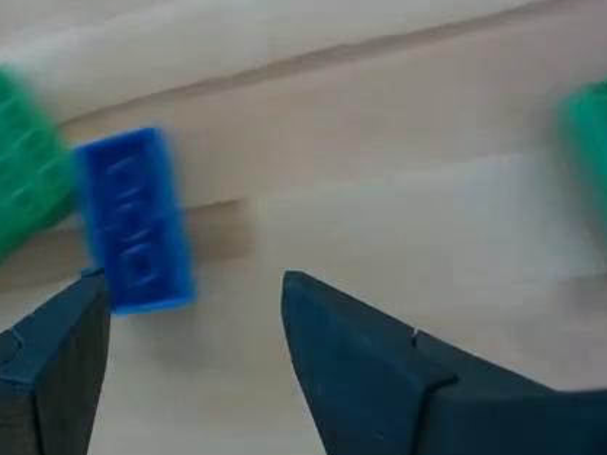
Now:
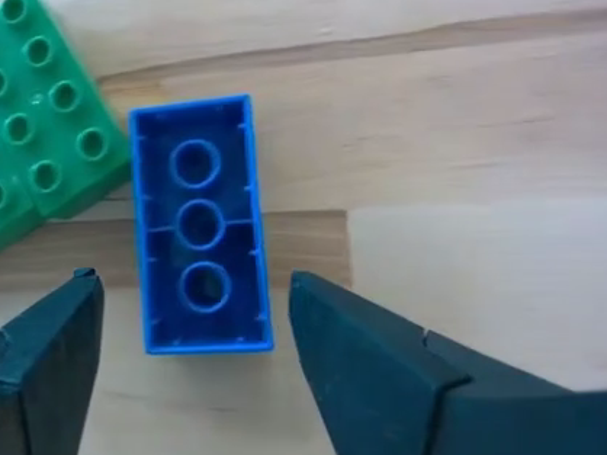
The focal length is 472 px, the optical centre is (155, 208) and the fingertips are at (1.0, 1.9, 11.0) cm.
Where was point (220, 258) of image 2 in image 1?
[150, 243]
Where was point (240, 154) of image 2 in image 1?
[155, 169]
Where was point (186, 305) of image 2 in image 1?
[130, 279]
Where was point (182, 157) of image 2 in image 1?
[117, 175]
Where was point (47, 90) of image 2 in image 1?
[18, 139]
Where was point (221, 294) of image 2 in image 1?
[153, 267]
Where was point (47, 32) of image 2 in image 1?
[15, 97]
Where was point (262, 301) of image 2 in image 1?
[183, 269]
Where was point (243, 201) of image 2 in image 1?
[160, 201]
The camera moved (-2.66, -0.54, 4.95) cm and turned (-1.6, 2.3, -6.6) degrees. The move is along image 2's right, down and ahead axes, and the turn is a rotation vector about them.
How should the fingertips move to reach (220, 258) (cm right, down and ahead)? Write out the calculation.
In image 1: (150, 243)
Lens distortion: small
With the camera's turn undone = (150, 243) rotated by (1.6, -2.3, 6.6) degrees = (128, 228)
Shift in x = 128 - 220 = -92 px
Pixels from centre = 128 - 155 = -27 px
Depth = (focal length · move right - pixels from centre · move ahead) / shift = (472 · (-2.66) - (-27) · 4.95) / (-92) = (-1255.52 - (-133.65)) / (-92) = -1121.87 / (-92) = 12.2 cm
Right of the camera = (x - centre x) · depth / focal length = (220 - 155) · 12.2 / 472 = 1.7 cm
Down from the camera = (y - centre y) · depth / focal length = (258 - 208) · 12.2 / 472 = 1.3 cm
From the fingertips = (right, down, depth) - fingertips = (1.7, 1.3, 12.2) - (1.0, 1.9, 11.0) = (0.7, -0.6, 1.2) cm
Between the fingers? maybe
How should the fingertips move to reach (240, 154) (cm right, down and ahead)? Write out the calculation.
In image 1: (155, 169)
Lens distortion: small
With the camera's turn undone = (155, 169) rotated by (1.6, -2.3, 6.6) degrees = (141, 155)
Shift in x = 141 - 240 = -99 px
Pixels from centre = 141 - 155 = -14 px
Depth = (focal length · move right - pixels from centre · move ahead) / shift = (472 · (-2.66) - (-14) · 4.95) / (-99) = (-1255.52 - (-69.3)) / (-99) = -1186.22 / (-99) = 12.0 cm
Right of the camera = (x - centre x) · depth / focal length = (240 - 155) · 12.0 / 472 = 2.2 cm
Down from the camera = (y - centre y) · depth / focal length = (154 - 208) · 12.0 / 472 = -1.4 cm
From the fingertips = (right, down, depth) - fingertips = (2.2, -1.4, 12.0) - (1.0, 1.9, 11.0) = (1.2, -3.3, 1.0) cm
Between the fingers? no
